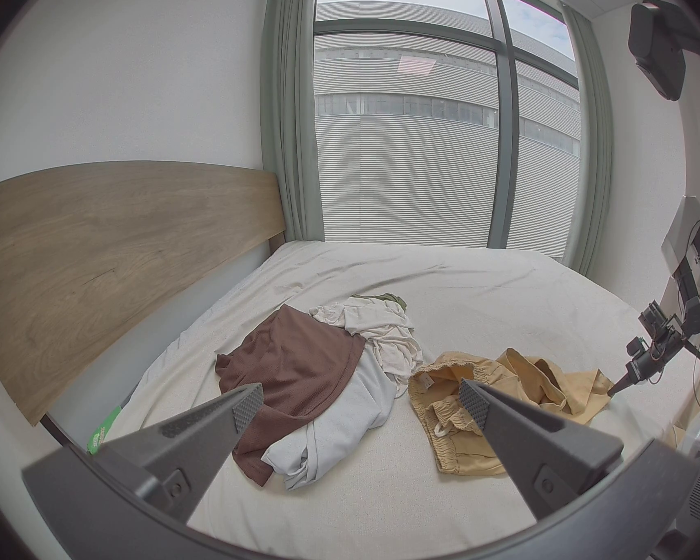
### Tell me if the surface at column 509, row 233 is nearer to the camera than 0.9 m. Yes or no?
no

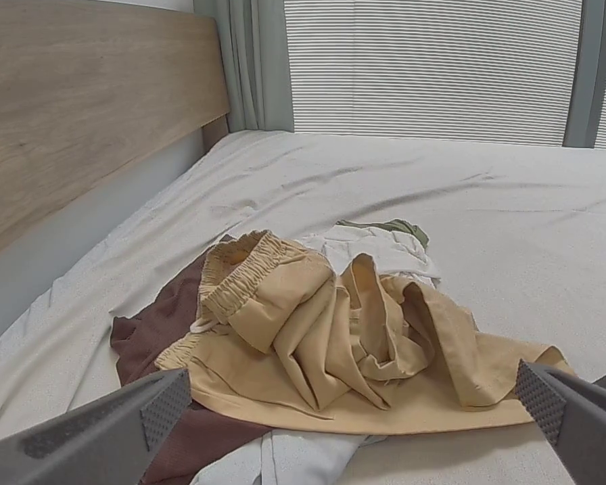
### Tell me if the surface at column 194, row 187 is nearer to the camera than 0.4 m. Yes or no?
no

